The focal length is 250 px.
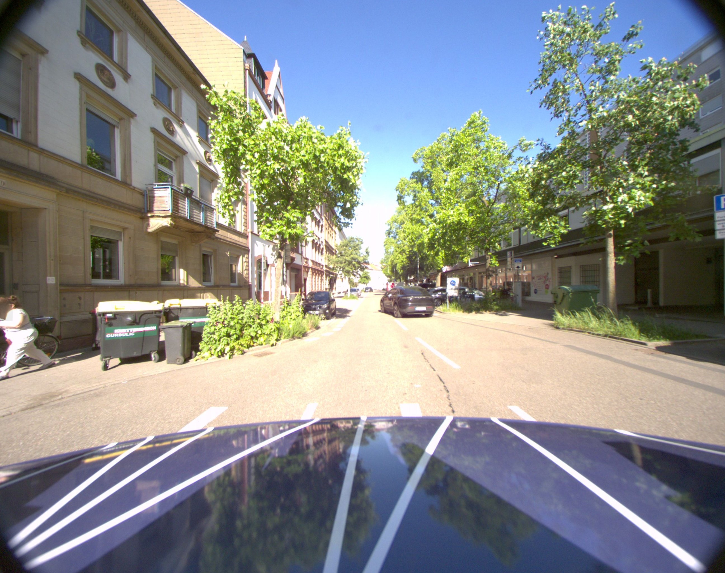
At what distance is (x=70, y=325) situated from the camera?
6533 mm

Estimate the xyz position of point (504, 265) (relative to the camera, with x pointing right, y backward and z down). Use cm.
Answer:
(1447, -2620, -244)

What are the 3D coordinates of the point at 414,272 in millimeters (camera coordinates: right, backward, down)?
(8464, -42969, -2868)

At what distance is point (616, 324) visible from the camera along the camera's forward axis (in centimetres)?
811

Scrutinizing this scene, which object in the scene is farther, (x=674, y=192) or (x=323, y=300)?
(x=323, y=300)

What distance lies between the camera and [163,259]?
10.8 meters

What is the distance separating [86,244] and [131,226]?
1.53 m

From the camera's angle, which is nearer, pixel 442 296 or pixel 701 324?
pixel 701 324

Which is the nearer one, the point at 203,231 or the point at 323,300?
the point at 203,231

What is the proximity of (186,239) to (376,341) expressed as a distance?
9.08m

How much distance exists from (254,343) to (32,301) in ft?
16.6

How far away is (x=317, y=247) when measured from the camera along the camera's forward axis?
3499cm

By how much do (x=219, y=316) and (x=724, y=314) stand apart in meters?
17.8

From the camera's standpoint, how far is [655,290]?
14711 mm

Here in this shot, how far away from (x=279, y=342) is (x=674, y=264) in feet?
68.9

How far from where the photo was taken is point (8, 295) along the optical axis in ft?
19.5

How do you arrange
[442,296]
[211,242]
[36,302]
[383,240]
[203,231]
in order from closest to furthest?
1. [36,302]
2. [203,231]
3. [211,242]
4. [442,296]
5. [383,240]

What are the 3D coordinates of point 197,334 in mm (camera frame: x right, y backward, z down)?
(-4191, -6417, 1133)

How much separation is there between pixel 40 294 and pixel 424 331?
35.4 ft

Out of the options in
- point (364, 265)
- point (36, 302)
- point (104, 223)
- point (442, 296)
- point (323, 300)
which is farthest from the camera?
point (364, 265)

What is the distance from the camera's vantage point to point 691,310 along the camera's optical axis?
533 inches

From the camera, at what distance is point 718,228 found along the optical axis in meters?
6.69

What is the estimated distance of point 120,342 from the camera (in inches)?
204
